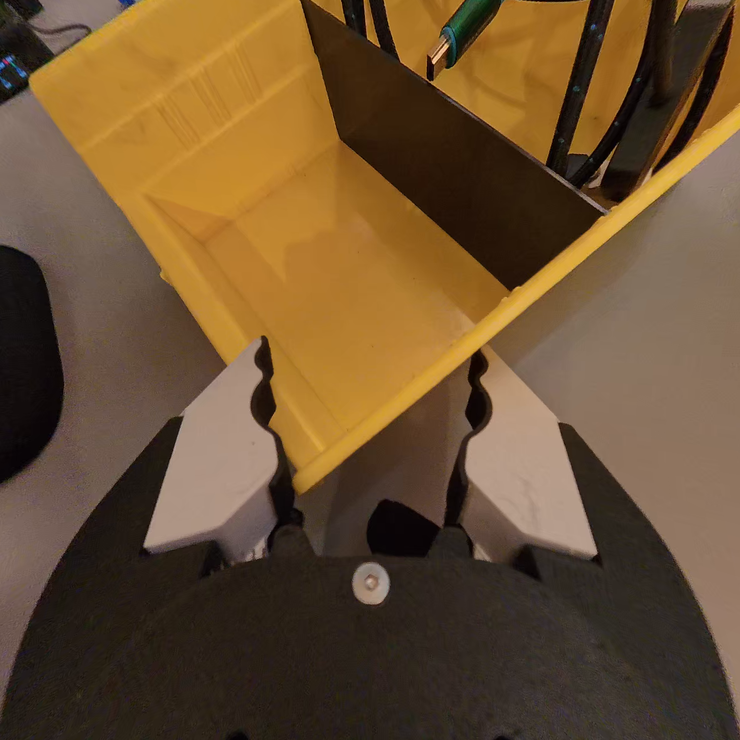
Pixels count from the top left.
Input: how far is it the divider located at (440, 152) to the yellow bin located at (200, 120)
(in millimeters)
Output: 138 millimeters
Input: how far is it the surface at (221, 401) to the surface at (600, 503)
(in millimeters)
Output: 99 millimeters
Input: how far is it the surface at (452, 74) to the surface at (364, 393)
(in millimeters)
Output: 242 millimeters
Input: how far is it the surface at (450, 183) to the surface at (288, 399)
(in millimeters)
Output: 141 millimeters
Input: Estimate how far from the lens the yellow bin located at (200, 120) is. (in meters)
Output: 0.177 meters
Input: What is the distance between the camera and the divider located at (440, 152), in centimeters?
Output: 15.7 centimeters
